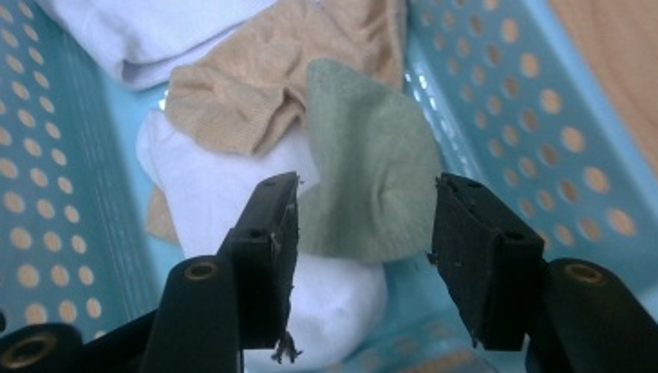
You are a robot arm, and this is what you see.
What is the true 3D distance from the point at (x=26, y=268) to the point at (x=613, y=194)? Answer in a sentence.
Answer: From the point at (x=26, y=268) to the point at (x=613, y=194) it is 20.6 cm.
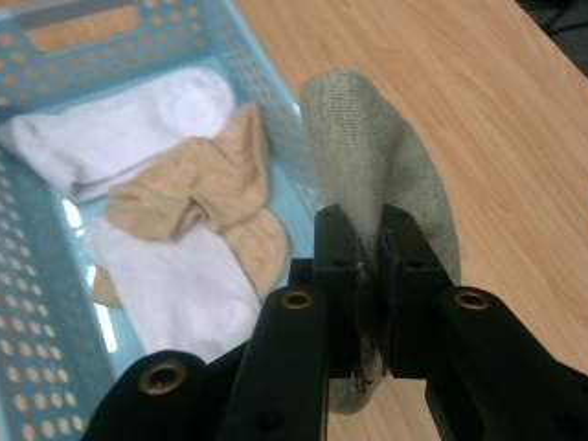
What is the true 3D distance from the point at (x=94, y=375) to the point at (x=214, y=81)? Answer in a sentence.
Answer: From the point at (x=94, y=375) to the point at (x=214, y=81) it is 25.6 cm.
